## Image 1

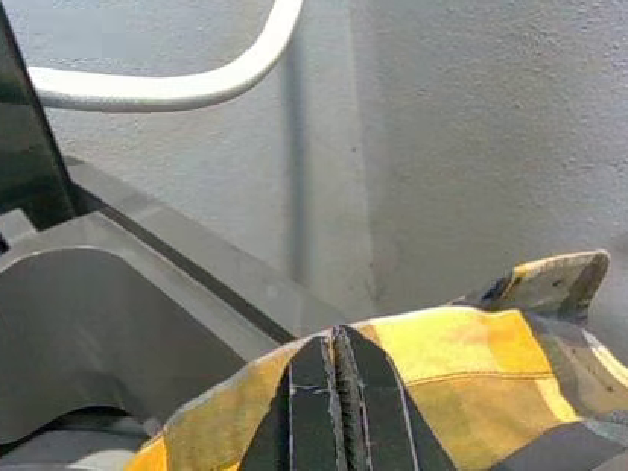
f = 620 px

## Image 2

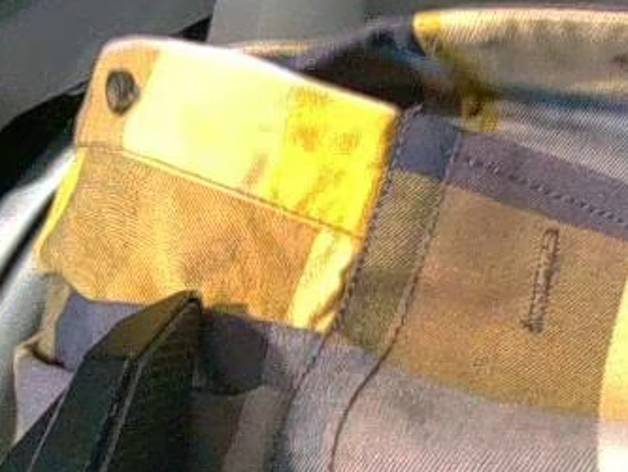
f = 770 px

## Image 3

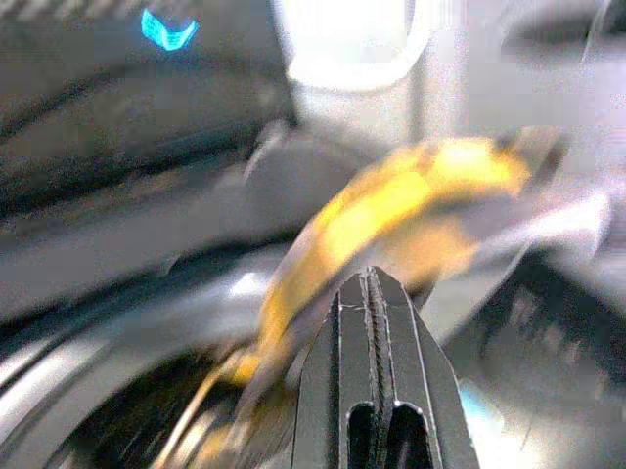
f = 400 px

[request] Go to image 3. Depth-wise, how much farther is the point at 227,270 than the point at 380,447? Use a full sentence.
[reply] Seen from the camera, the point at 227,270 lies further off than the point at 380,447 by about 0.36 metres.
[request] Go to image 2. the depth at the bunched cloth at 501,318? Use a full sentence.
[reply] Looking through the camera, the bunched cloth at 501,318 is about 0.11 metres away.
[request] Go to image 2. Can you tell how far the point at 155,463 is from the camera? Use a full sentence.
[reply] The z-distance from the camera to the point at 155,463 is 0.09 metres.
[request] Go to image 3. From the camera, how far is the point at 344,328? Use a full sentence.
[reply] The point at 344,328 has a depth from the camera of 0.08 metres.
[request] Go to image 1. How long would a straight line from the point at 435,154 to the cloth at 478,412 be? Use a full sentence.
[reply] Between the point at 435,154 and the cloth at 478,412, the distance is 0.55 metres.
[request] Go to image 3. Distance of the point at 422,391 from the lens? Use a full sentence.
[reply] The distance from the camera to the point at 422,391 is 0.07 metres.
